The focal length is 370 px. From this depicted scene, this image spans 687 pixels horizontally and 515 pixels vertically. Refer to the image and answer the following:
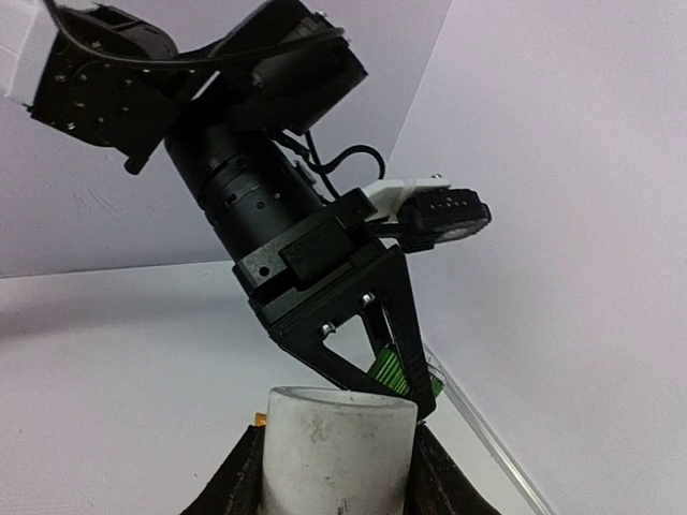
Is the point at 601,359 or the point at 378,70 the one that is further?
the point at 378,70

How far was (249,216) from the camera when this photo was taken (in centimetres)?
17.0

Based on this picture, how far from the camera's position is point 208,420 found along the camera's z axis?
0.378 m

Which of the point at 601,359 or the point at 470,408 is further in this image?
the point at 470,408

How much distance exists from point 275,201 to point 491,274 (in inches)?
16.76

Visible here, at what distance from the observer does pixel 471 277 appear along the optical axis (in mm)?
537

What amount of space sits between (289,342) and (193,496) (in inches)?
11.42

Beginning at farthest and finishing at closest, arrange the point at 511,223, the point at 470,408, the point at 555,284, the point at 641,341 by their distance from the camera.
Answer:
the point at 470,408
the point at 511,223
the point at 555,284
the point at 641,341

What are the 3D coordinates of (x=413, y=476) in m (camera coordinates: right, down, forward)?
(0.019, 0.053, 0.078)

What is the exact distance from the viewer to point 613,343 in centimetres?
35.2

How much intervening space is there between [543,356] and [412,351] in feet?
1.261

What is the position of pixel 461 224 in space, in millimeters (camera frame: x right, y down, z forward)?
(71, -19, 201)

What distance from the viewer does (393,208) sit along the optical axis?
0.658ft

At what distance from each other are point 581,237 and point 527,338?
15.8 cm

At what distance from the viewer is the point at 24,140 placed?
0.341 meters

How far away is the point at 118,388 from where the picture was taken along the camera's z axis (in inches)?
14.29

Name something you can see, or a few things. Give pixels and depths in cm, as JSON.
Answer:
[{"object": "white pipe fitting", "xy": [338, 451], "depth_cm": 6.4}]

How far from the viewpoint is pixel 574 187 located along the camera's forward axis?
1.278ft
